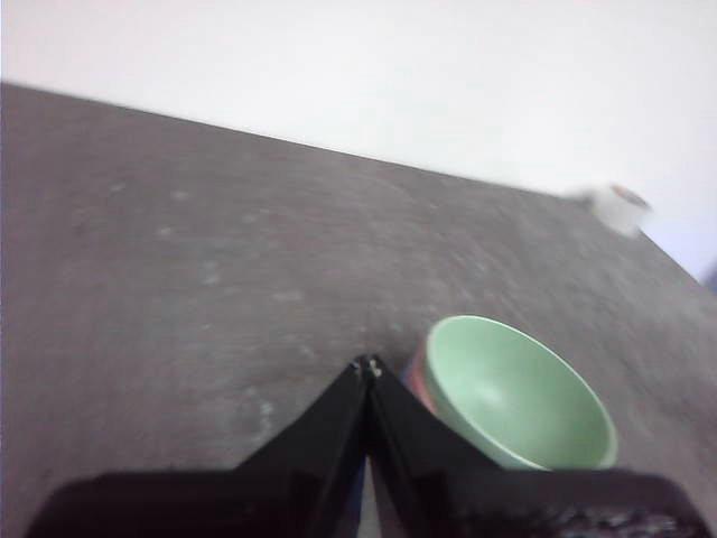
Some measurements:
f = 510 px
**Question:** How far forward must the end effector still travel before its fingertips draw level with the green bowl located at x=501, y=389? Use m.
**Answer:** approximately 0.275 meters

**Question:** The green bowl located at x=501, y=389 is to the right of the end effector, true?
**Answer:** yes

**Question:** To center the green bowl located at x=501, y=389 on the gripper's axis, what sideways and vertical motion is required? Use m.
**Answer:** 0.120 meters right; 0.189 meters down

